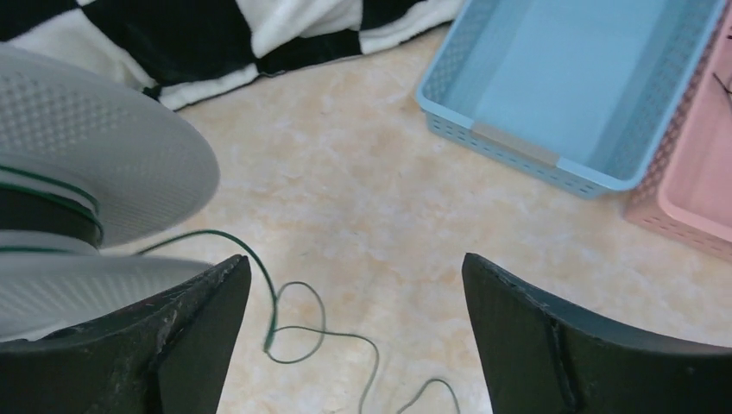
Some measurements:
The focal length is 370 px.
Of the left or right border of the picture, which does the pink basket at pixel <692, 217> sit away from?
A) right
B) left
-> B) left
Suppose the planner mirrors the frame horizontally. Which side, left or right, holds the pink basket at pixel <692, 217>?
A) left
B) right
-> A) left
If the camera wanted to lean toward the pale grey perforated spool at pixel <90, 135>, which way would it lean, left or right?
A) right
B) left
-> B) left
